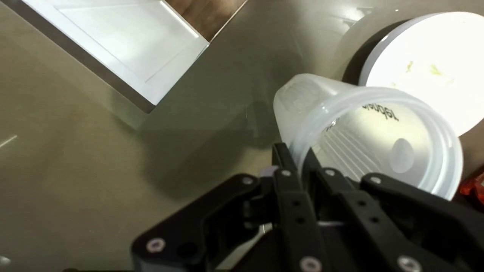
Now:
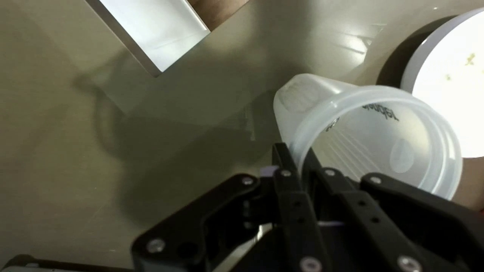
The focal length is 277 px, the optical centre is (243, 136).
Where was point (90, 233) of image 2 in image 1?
[117, 243]
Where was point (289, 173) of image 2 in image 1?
on the gripper
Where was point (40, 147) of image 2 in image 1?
[64, 180]
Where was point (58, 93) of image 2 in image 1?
[70, 135]
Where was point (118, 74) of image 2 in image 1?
[116, 114]
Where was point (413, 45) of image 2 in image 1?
[367, 51]
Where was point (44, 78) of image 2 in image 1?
[57, 126]
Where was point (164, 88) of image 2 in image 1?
[156, 119]
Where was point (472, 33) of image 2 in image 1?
[407, 44]
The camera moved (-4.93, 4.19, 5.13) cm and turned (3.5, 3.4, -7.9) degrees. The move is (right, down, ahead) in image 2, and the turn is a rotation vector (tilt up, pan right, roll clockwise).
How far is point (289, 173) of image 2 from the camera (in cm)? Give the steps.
Same point in image 1: it moves with the camera, so can't triangulate
Depth ≈ 12.9 cm
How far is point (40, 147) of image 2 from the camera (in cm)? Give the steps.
Same point in image 1: (64, 180)
Lens distortion: small
With the camera's turn undone = (64, 180) rotated by (-3.5, -3.4, 7.9) degrees = (32, 172)
Parallax in y = 172 − 147 = 25 px
Pixels from centre = 172 − 136 = 36 px
Depth = (focal length × move down − pixels from centre × move ahead) ÷ parallax = (277 × 4.19 − 36 × 5.13) ÷ 25 = (1160.63 − 184.68) ÷ 25 = 975.95 ÷ 25 = 39.0 cm
